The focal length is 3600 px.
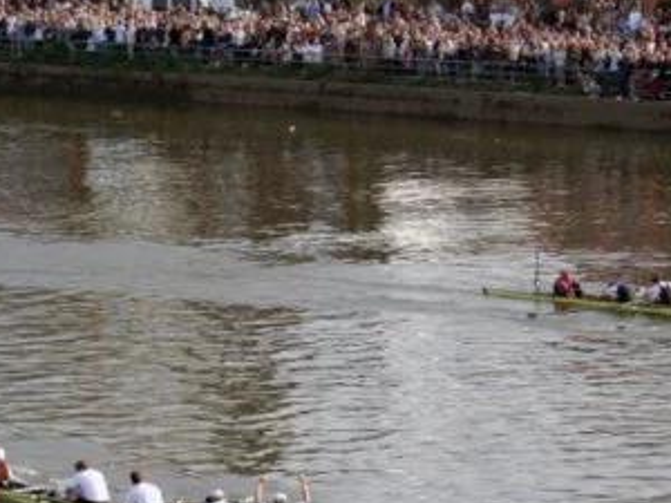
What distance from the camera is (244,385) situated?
57355 millimetres

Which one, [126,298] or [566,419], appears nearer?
[566,419]

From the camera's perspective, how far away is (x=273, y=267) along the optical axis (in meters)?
69.0

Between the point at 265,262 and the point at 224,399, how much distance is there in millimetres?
13398

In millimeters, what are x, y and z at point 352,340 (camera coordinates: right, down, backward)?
(285, 1519, -61207)

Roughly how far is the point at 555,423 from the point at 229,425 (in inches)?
194

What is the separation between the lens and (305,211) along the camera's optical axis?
7670cm

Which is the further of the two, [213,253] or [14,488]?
[213,253]

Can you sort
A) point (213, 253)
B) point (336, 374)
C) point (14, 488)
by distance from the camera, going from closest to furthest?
point (14, 488)
point (336, 374)
point (213, 253)

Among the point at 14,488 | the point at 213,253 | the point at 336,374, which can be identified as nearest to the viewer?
the point at 14,488

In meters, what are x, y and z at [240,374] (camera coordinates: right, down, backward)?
(-1.53, 1.99, -58.27)

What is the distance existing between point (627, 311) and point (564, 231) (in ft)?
33.4

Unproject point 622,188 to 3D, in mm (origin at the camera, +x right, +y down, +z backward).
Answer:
(6328, -1380, -79212)

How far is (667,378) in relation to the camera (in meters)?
57.7

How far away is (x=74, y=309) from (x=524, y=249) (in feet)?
34.5

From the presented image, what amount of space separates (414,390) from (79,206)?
2210 centimetres

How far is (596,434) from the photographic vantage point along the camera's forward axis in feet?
175

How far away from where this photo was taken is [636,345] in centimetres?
6066

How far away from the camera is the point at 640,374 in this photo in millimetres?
58161

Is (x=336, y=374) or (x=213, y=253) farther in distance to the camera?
(x=213, y=253)

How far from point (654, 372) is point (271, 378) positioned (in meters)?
6.21

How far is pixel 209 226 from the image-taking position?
245 ft

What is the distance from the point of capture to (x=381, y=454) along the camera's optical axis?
5199 centimetres
